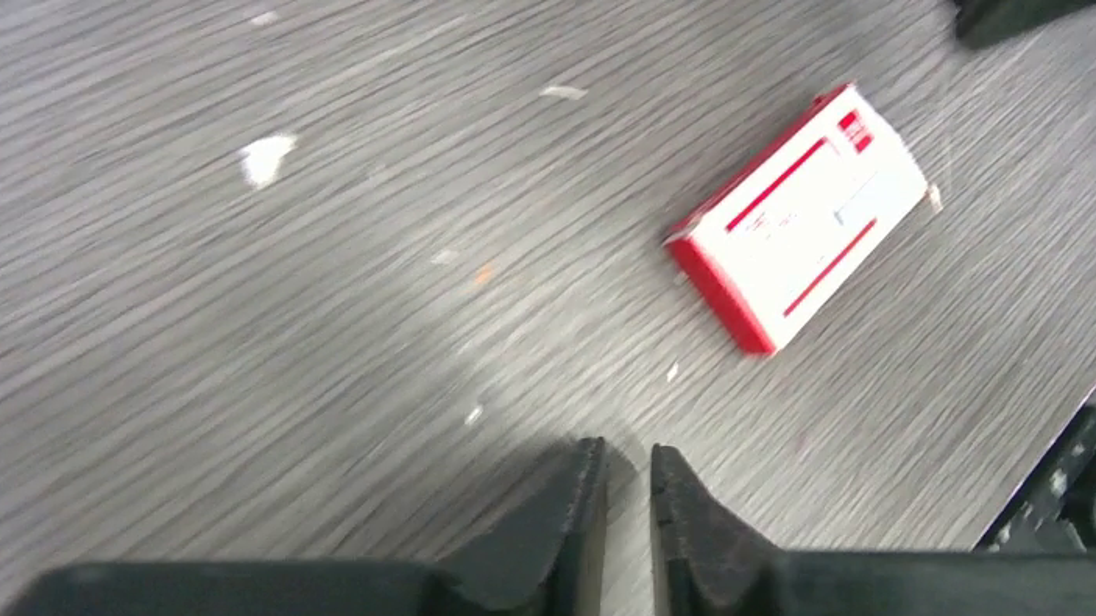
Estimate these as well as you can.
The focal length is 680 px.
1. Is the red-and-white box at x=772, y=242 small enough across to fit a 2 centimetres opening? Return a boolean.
false
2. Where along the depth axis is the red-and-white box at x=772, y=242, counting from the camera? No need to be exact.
16 centimetres
